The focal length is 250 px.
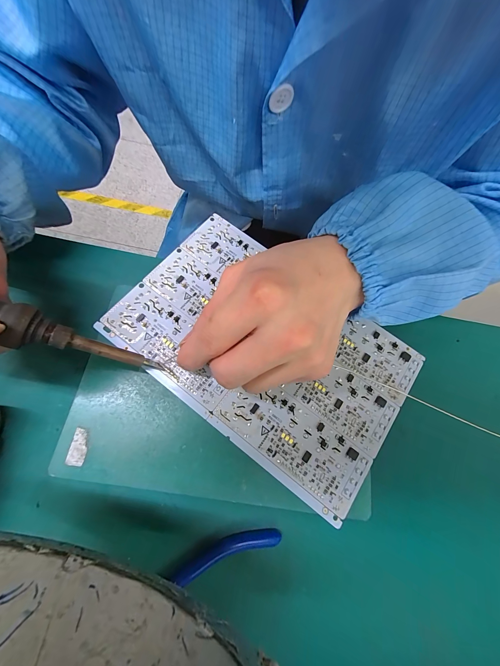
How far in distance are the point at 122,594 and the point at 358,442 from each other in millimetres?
156

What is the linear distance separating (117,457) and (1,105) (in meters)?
0.278

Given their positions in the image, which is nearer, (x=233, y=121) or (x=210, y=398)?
(x=210, y=398)

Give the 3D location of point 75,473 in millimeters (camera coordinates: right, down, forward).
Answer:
(-116, 94, 165)

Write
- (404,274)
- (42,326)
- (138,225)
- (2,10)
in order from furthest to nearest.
(138,225)
(2,10)
(404,274)
(42,326)

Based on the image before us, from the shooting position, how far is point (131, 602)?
124 mm

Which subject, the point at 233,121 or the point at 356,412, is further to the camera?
the point at 233,121

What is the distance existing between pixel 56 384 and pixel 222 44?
0.891 feet

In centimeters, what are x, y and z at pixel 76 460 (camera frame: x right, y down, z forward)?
(-11.7, 8.6, 16.7)

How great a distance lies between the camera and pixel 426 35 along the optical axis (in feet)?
0.496

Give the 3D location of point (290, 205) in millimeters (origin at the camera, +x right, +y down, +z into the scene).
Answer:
(47, -148, 286)

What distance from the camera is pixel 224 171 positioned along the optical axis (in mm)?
255

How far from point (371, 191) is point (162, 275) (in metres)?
0.156

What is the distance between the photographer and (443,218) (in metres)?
0.156

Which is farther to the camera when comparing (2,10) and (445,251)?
(2,10)

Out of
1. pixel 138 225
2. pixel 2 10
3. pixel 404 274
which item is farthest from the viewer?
pixel 138 225

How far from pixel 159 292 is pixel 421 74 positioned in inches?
9.24

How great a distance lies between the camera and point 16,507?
0.160m

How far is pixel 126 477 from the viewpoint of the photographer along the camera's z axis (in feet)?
0.548

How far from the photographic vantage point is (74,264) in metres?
0.226

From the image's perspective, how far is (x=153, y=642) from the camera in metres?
0.112

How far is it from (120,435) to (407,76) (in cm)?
31.8

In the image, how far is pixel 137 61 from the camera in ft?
0.677
